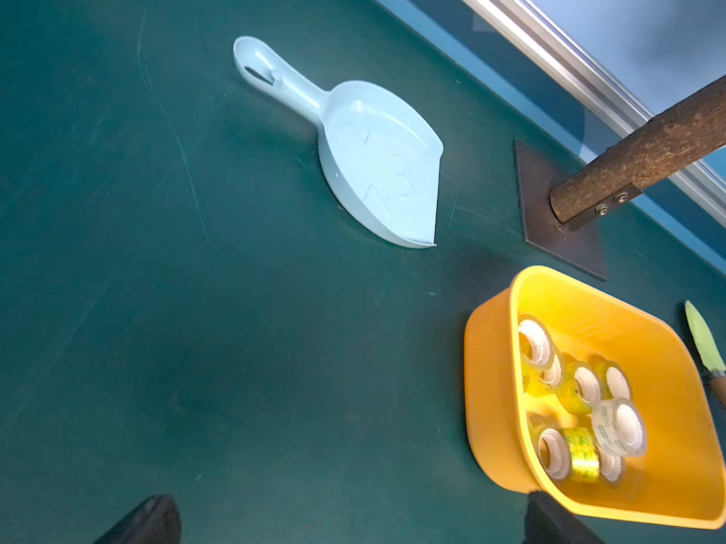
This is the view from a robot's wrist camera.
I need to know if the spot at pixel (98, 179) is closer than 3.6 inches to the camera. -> no
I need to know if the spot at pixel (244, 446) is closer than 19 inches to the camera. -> yes
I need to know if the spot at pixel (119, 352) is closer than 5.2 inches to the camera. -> no
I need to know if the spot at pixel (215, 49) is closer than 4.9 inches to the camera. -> no
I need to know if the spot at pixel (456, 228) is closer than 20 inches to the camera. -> yes
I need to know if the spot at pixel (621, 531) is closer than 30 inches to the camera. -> yes
